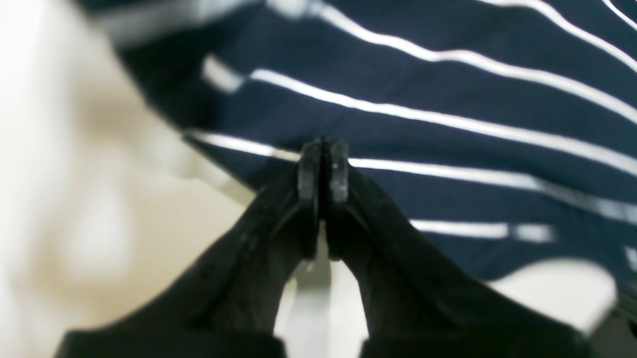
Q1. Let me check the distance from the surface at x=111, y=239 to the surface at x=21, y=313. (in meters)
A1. 0.060 m.

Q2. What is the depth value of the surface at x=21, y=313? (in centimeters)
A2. 12.1 cm.

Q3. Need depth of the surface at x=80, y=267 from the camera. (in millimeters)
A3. 118 mm.

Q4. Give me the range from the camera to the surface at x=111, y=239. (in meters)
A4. 0.116 m.

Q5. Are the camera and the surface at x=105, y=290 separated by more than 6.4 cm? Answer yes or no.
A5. Yes.

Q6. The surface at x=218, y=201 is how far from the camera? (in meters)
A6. 0.117 m.

